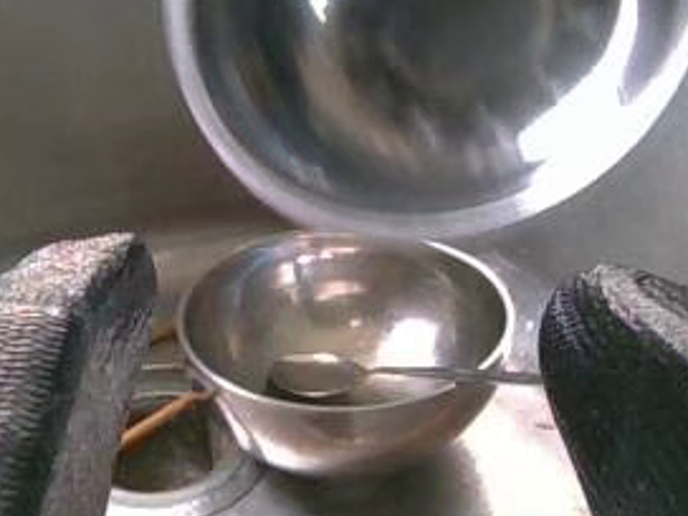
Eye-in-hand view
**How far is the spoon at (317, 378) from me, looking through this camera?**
0.476 m

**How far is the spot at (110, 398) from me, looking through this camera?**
0.084 m

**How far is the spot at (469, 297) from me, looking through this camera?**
0.484 m

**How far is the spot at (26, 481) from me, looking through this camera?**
0.063 m

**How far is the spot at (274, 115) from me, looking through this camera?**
0.295 m

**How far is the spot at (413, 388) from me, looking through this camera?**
0.469 m

